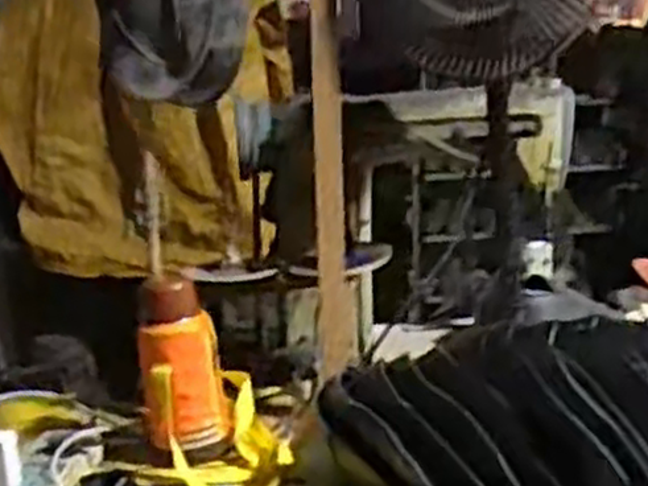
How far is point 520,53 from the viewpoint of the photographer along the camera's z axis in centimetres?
112.0

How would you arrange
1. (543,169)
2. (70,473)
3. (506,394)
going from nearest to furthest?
(506,394) → (70,473) → (543,169)

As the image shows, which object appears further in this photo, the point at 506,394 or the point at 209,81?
the point at 209,81

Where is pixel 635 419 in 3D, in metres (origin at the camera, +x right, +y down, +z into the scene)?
(0.249, 0.141, 0.809)

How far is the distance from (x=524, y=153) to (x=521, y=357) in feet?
2.092

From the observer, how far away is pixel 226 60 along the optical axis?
3.664 ft

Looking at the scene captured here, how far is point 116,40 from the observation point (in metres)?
1.111

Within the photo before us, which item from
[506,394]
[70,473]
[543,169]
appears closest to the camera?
[506,394]

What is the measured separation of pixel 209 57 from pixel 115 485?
18.13 inches

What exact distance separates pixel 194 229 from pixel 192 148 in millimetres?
207

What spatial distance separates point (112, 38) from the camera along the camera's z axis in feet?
3.670

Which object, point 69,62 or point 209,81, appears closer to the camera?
point 209,81

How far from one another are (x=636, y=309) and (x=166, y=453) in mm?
839

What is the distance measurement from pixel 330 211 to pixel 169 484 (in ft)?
1.155

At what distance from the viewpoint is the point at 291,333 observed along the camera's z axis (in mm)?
1462

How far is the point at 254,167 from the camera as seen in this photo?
1.446 m

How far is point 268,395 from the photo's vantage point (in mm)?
1230

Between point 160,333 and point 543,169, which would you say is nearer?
point 160,333

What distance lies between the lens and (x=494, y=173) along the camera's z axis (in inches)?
47.64

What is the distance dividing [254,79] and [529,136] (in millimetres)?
1075

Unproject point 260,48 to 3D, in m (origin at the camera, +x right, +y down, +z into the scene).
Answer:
(-0.150, -0.458, 2.405)

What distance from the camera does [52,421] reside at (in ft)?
4.089

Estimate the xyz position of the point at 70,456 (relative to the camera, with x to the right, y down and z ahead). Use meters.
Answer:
(-0.276, 0.232, 1.093)
